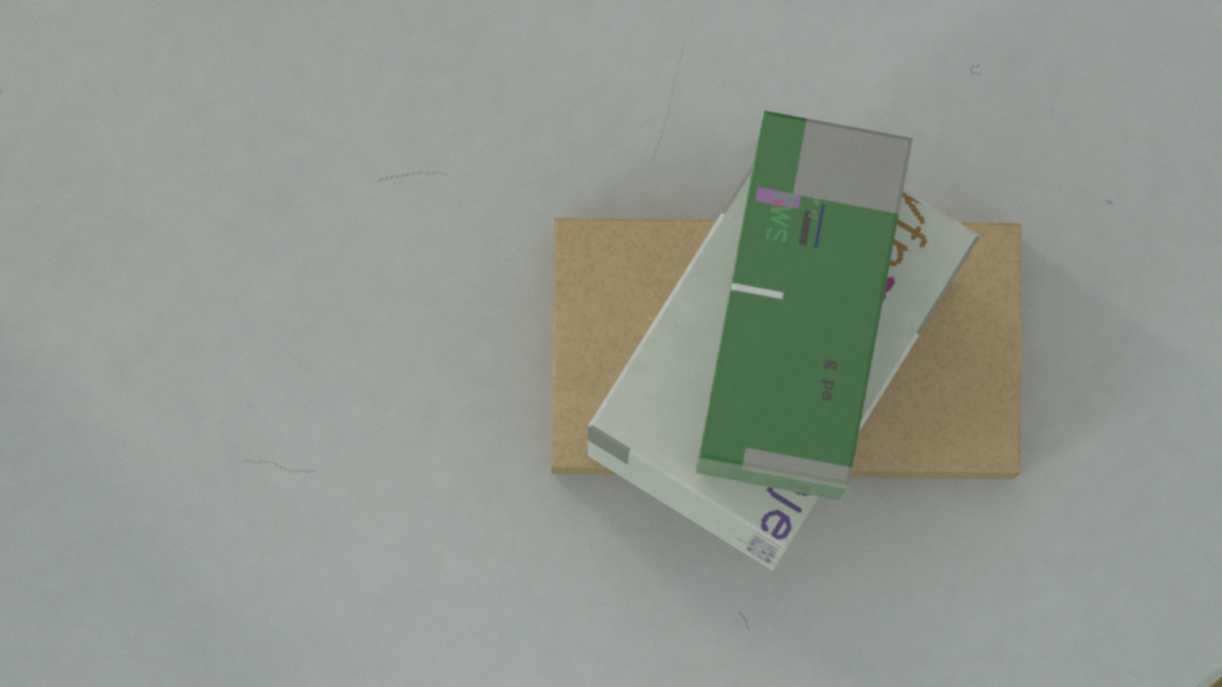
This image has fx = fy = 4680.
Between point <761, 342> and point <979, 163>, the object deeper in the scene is point <979, 163>.
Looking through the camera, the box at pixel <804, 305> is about 910 mm away.
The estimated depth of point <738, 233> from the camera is 952 mm.
